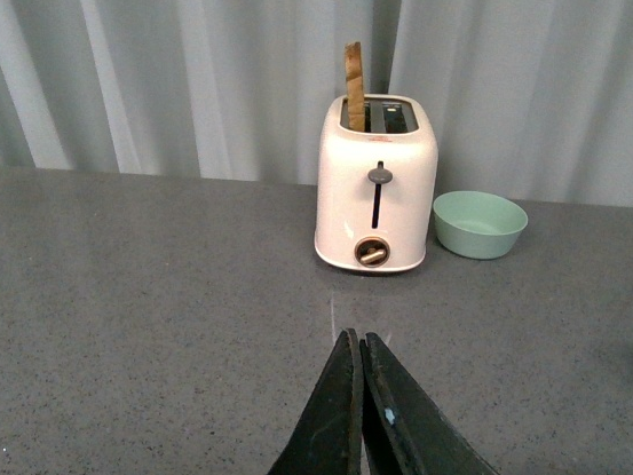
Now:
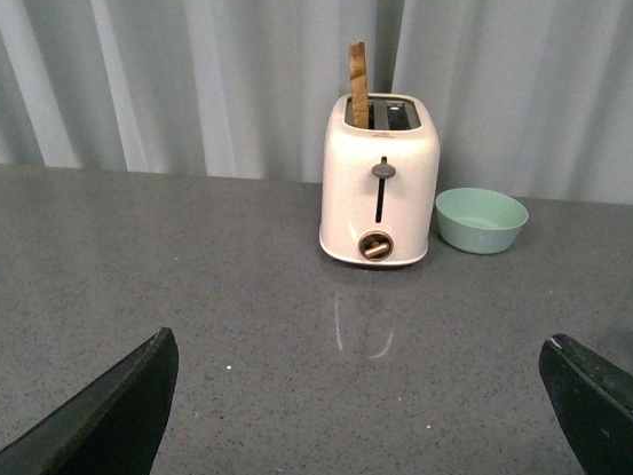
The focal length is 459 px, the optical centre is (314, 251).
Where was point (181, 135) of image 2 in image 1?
[174, 136]
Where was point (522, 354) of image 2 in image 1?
[522, 364]
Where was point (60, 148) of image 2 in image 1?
[50, 149]
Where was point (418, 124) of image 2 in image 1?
[415, 126]
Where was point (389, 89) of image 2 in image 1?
[386, 90]
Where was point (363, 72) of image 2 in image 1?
[359, 73]
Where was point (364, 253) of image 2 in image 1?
[360, 259]
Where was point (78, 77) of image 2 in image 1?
[68, 76]
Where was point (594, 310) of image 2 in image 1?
[595, 318]
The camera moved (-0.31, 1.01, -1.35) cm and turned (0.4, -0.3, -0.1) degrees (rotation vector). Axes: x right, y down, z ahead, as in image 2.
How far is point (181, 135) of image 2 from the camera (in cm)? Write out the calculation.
In image 1: (174, 136)
Lens distortion: small
With the camera's turn undone = (174, 136) rotated by (-0.4, 0.3, 0.1) degrees = (177, 139)
Disparity in x = 177 - 181 = -4 px, too small to triangulate
Depth: about 78.8 cm
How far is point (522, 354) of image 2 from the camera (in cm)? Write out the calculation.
In image 1: (522, 364)
Lens distortion: small
With the camera's turn undone = (522, 364) rotated by (-0.4, 0.3, 0.1) degrees = (525, 368)
Disparity in y = 368 - 354 = 14 px
Pixels from centre = 368 - 251 = 117 px
Depth = (focal length * move down - pixels from centre * move ahead) / disparity = (459 * 1.01 - 117 * (-1.35)) / 14 = (463.59 - (-157.95)) / 14 = 621.54 / 14 = 44.4 cm
